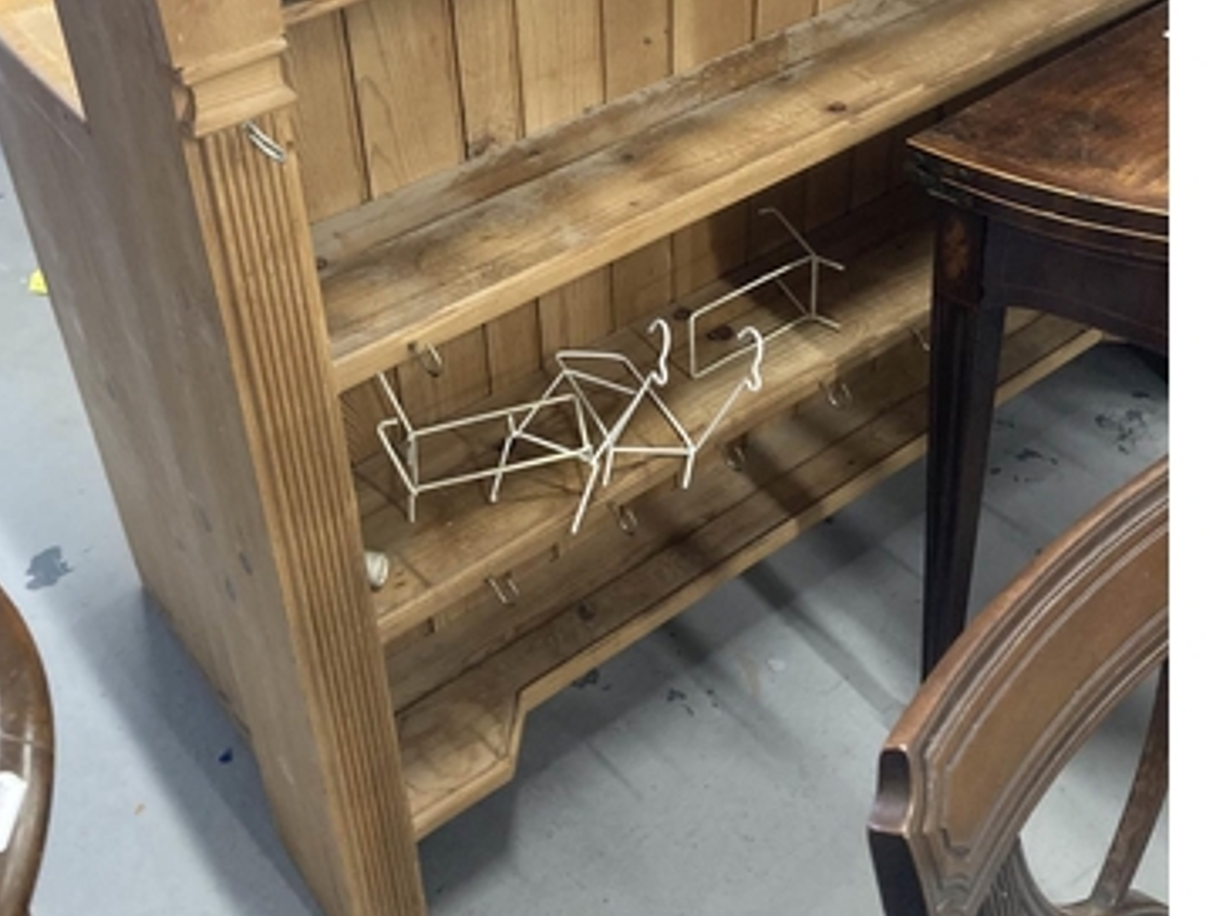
**How far away does the wooden cabinet at 547,62 sit from the point where this was shot, in meters? Digits only.**
2.08

**distance from camera to the lower shelf at 662,564, in meters? Digits only.**
2.39

